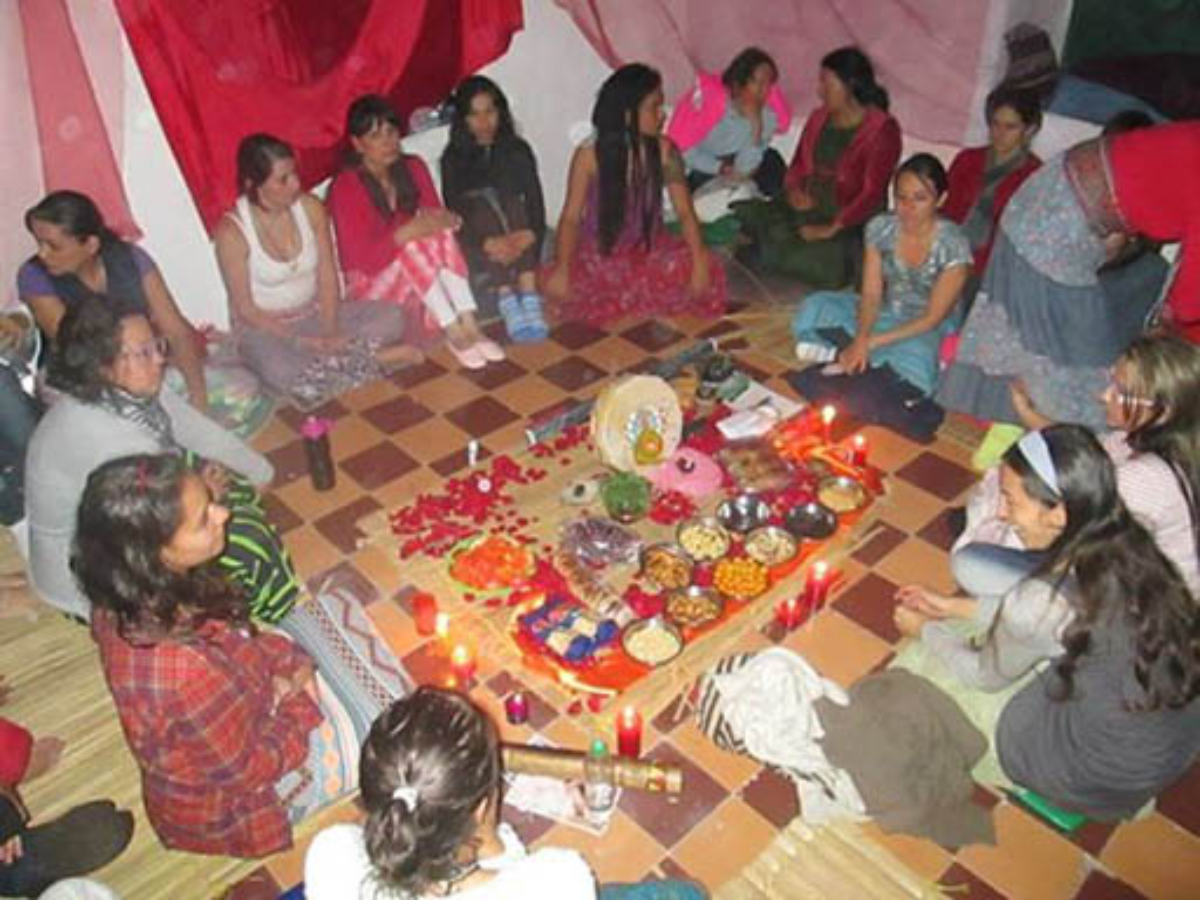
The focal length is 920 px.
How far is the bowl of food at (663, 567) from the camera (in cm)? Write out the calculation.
Opposite edges: (639, 567), (693, 567)
Real span ≈ 21.6 cm
Span in the image = 693 - 639 = 54 px
Depth = focal length · real span / span in the image = 920 · 21.6 / 54 = 368.0 cm
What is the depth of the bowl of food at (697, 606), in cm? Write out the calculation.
Opposite edges: (664, 606), (723, 606)
Real span ≈ 22.5 cm
Span in the image = 723 - 664 = 59 px
Depth = focal length · real span / span in the image = 920 · 22.5 / 59 = 350.8 cm
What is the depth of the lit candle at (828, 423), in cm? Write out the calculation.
Opposite edges: (833, 404), (824, 441)
Real span ≈ 17.9 cm
Span in the image = √((833 - 824)² + (441 - 404)²) = 38 px
Depth = focal length · real span / span in the image = 920 · 17.9 / 38 = 433.4 cm
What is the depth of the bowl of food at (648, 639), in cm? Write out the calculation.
Opposite edges: (621, 642), (683, 642)
Real span ≈ 22.9 cm
Span in the image = 683 - 621 = 62 px
Depth = focal length · real span / span in the image = 920 · 22.9 / 62 = 339.8 cm
